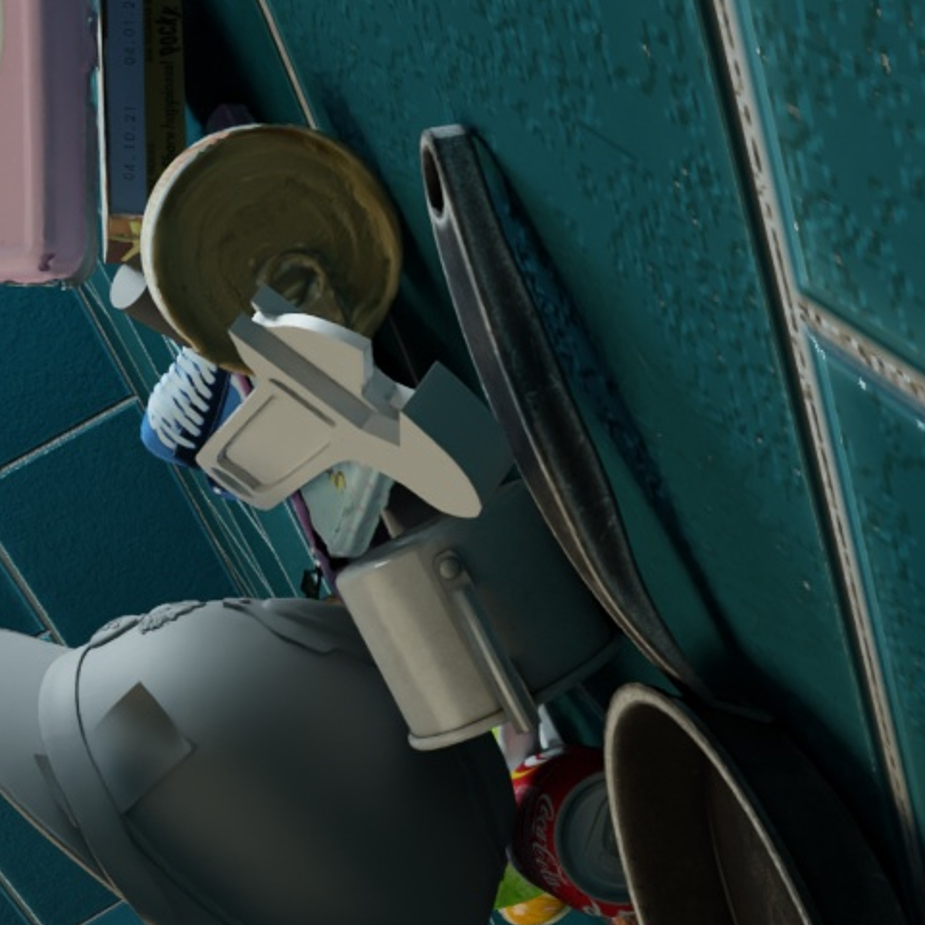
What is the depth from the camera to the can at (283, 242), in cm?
61.0
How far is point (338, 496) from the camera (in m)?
0.713
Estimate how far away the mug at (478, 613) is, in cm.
61.3
